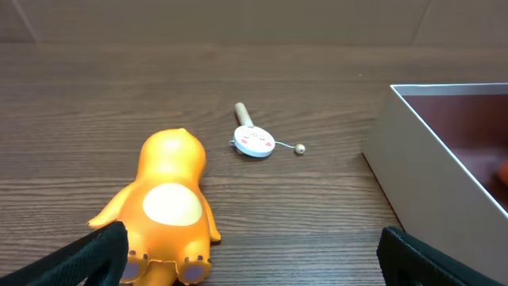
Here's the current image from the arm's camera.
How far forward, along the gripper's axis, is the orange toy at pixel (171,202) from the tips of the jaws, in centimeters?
6.5 cm.

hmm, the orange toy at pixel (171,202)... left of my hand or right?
Left.

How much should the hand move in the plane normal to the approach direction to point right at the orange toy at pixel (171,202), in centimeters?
Left: 5.5 cm; down: 3.8 cm.

